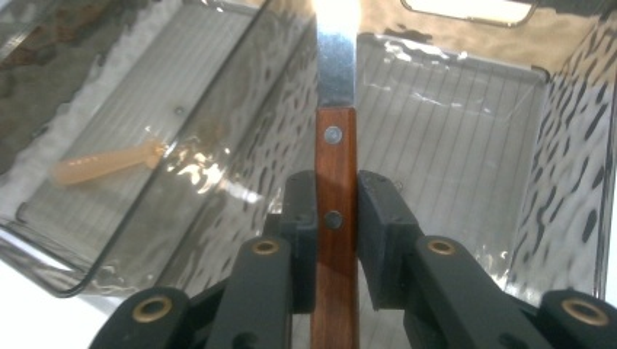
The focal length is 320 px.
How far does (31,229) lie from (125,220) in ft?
0.50

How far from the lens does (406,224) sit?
0.07 metres

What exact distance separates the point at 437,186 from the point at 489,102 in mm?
79

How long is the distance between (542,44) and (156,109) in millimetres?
294

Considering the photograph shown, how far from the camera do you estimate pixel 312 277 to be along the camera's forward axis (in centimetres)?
7.1

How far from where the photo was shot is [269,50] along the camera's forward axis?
21.2 cm

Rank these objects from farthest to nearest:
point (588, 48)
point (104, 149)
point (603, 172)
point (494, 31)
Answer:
point (104, 149) > point (494, 31) > point (588, 48) > point (603, 172)

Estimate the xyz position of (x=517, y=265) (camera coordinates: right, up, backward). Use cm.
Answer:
(11.5, -5.0, -17.2)

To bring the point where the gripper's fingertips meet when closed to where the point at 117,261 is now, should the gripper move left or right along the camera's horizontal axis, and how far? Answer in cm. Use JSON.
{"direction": "left", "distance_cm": 9.7}

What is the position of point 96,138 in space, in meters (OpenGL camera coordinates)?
(-0.175, 0.029, -0.260)

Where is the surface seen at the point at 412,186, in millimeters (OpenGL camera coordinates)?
(69, -8, -209)

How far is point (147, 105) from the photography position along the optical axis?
0.879ft

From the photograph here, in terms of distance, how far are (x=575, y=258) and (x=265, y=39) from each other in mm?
196

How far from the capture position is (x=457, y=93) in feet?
0.77

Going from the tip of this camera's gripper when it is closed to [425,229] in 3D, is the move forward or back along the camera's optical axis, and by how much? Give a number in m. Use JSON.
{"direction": "forward", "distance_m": 0.085}

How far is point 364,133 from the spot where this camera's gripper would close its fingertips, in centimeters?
12.7

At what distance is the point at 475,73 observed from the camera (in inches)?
9.39

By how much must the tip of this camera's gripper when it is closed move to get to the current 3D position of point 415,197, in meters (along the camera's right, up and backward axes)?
(0.061, -0.008, -0.093)

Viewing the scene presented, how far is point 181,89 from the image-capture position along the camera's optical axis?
271 mm

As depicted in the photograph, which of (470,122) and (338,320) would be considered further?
(470,122)

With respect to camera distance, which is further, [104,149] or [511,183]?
[104,149]

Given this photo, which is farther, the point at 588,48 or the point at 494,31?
the point at 494,31

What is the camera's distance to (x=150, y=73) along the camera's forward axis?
0.927 ft

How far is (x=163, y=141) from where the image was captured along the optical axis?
25.1 centimetres

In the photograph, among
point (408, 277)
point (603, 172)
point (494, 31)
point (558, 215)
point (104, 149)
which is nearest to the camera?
point (408, 277)

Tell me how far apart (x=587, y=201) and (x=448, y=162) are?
8.7 cm

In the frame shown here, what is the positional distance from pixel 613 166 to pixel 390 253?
0.379 ft
